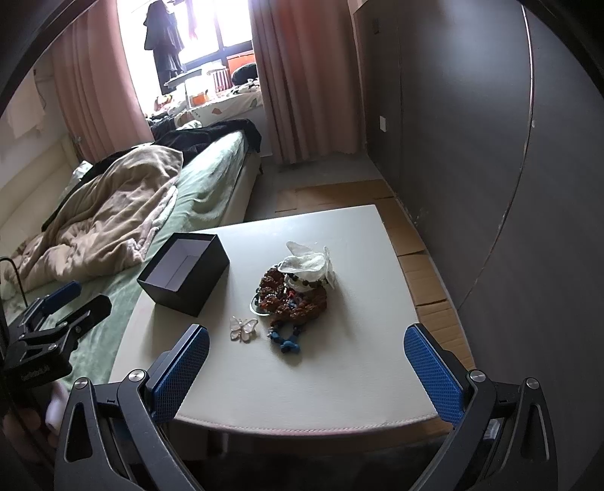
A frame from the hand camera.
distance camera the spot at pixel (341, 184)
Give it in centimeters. From where the picture was taken, the spot at pixel (341, 184) is about 137.5 centimeters away.
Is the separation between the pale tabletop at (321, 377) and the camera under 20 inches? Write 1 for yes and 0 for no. 1
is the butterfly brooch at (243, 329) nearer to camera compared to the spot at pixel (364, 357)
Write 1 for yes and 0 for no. 0
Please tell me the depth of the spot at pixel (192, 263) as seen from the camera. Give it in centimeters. The estimated depth of the spot at pixel (192, 263) from the camera is 38.3 centimeters.
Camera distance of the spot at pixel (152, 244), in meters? The spot at pixel (152, 244) appears at a camera distance of 0.467 meters.
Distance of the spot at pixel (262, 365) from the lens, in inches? The estimated depth of the spot at pixel (262, 365) from the camera is 9.4 inches.
